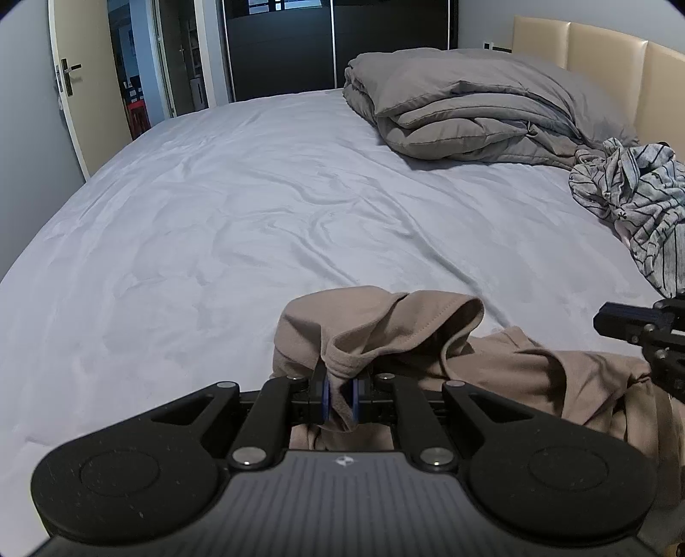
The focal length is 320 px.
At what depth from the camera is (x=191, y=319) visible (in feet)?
0.99

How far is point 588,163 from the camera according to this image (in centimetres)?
56.4

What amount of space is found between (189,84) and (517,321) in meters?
4.40

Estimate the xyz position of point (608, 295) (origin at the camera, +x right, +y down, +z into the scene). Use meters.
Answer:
(0.334, 0.010, 0.306)

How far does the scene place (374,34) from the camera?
181.3 cm

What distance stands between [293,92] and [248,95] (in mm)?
349

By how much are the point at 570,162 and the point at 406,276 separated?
64.5 cm

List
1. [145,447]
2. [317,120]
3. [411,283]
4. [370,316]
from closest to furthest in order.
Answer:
[145,447], [370,316], [411,283], [317,120]

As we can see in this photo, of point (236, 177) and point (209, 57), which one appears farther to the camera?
point (209, 57)

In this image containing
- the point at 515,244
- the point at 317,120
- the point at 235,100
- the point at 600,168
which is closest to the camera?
the point at 515,244

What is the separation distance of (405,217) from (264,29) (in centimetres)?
226.3

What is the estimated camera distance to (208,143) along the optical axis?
2.471 feet

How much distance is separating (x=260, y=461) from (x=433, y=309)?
137 millimetres

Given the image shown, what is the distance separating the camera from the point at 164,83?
2.58 metres

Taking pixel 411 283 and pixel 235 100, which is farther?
pixel 235 100

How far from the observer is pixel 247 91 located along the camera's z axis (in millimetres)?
2000

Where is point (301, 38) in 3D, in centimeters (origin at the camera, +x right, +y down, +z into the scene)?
(-31.3, -178.7, 177.7)

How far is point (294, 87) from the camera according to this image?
2034mm

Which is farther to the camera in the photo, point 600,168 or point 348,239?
point 600,168

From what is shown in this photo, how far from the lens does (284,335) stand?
0.16 m

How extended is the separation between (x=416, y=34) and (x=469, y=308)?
8.440ft

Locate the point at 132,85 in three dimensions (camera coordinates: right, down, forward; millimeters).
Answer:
(-2604, -2474, 2689)

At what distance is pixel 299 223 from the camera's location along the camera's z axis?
0.42m
